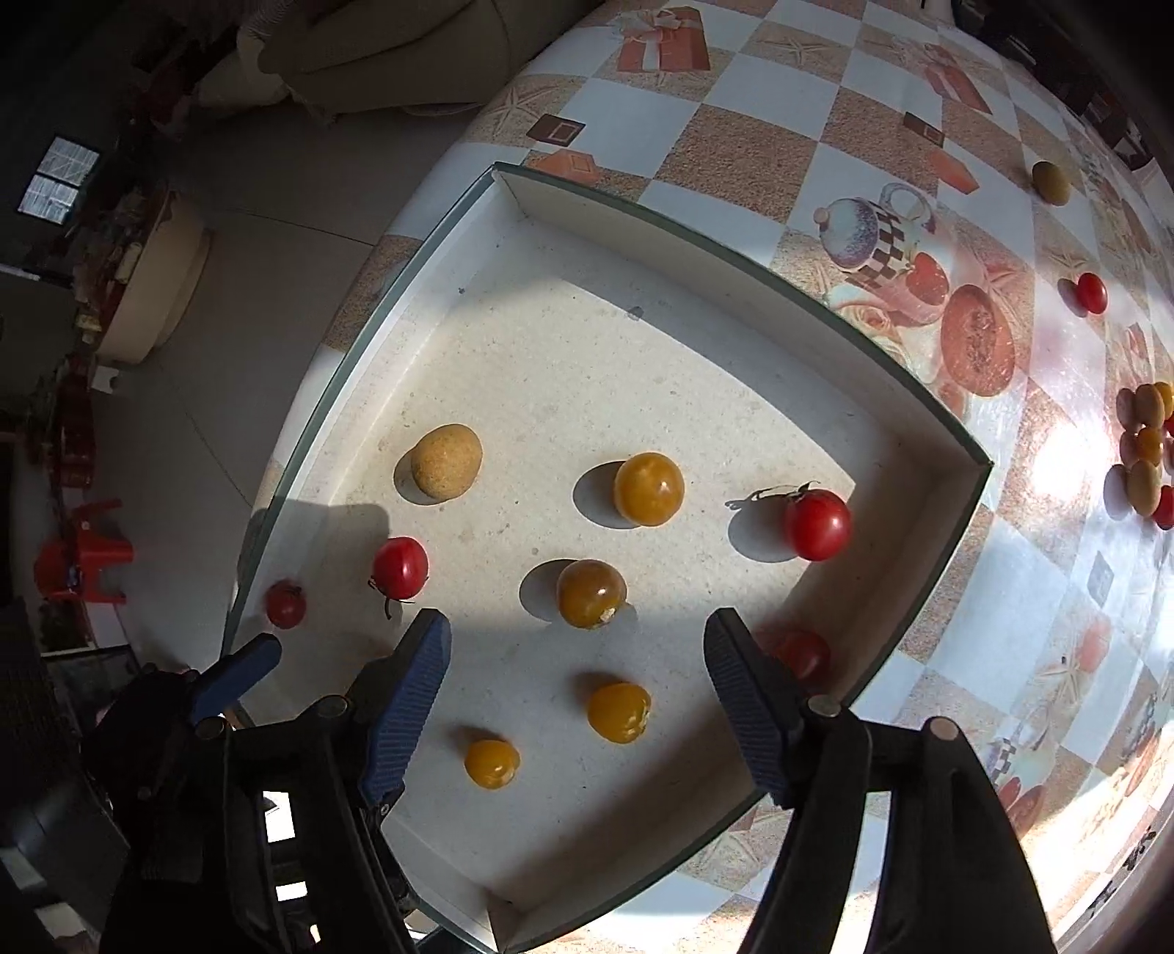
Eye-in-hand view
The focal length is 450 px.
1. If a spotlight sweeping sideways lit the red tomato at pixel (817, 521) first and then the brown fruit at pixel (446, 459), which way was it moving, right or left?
left
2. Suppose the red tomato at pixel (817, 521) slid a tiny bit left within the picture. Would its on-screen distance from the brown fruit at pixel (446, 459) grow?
no
